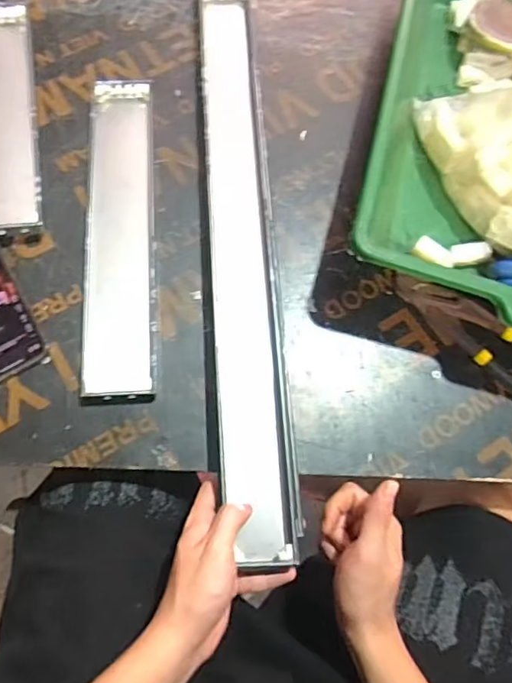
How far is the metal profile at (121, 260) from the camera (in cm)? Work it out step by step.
Endpoints: (117, 82), (117, 397)
Physical span ~ 33.4 cm
Span in pixels = 397 - 82 = 315 px
Focal length ~ 540 px
Depth = focal length * physical span / span in pixels = 540 * 33.4 / 315 = 57.3 cm
